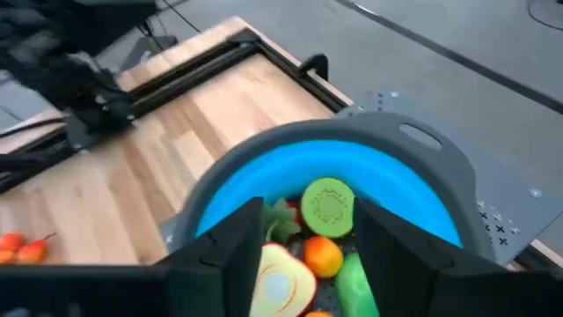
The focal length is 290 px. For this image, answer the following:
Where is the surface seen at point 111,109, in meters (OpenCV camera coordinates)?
(-0.334, -0.096, 0.554)

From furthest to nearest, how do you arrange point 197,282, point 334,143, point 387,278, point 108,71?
point 108,71
point 334,143
point 387,278
point 197,282

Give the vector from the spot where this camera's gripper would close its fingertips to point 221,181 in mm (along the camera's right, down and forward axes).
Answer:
(-59, 0, 119)

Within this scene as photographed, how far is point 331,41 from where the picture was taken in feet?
6.846

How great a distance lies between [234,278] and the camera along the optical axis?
6.6 centimetres

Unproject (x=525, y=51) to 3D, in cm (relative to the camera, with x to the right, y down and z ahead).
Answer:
(152.9, -67.6, 178.4)

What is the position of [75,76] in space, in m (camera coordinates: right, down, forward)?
(-0.337, -0.135, 0.461)

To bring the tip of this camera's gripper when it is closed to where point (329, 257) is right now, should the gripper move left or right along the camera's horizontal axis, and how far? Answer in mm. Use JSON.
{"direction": "right", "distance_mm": 27}

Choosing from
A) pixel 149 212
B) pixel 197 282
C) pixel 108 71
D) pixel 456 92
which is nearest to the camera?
pixel 197 282

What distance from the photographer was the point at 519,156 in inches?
54.35

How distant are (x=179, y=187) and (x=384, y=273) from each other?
1.475 ft

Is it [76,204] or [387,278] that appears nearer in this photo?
[387,278]

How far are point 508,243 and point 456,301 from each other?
0.255 m

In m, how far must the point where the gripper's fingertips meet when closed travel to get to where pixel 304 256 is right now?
0.139

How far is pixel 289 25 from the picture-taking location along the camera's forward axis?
2261 mm

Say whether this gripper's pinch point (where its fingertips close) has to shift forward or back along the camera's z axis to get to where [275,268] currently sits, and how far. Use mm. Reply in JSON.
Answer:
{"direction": "forward", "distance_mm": 113}

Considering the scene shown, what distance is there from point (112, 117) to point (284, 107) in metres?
0.339

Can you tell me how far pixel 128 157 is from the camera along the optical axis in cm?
53.2

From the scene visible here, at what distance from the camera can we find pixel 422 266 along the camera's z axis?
0.062 meters

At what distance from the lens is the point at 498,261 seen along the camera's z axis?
9.30 inches

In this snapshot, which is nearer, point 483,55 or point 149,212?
point 149,212

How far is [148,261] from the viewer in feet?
1.364

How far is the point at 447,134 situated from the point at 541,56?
2091 mm

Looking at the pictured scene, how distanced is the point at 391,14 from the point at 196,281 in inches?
100.77

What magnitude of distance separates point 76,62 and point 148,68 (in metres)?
0.225

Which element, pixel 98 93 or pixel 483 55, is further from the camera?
pixel 483 55

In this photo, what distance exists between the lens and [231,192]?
0.237m
